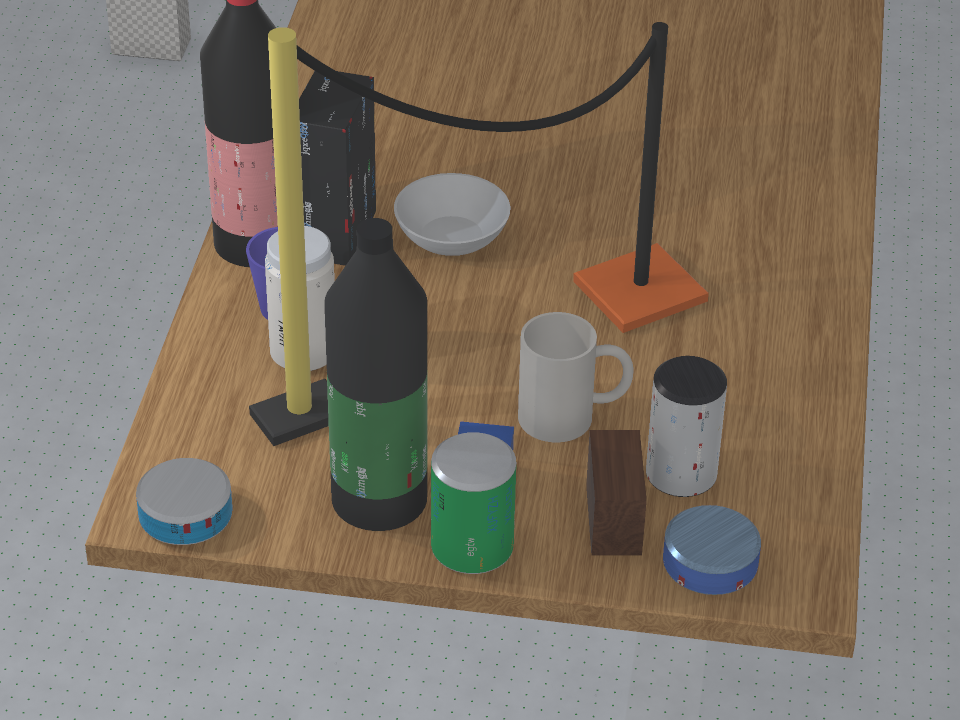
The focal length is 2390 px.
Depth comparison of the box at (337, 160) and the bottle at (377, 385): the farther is the box.
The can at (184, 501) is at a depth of 213 centimeters.
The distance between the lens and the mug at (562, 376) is 220 centimeters.
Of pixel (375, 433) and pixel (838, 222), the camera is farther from pixel (838, 222).
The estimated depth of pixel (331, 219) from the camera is 241 centimeters.
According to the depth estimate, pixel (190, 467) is 217 centimeters from the camera.
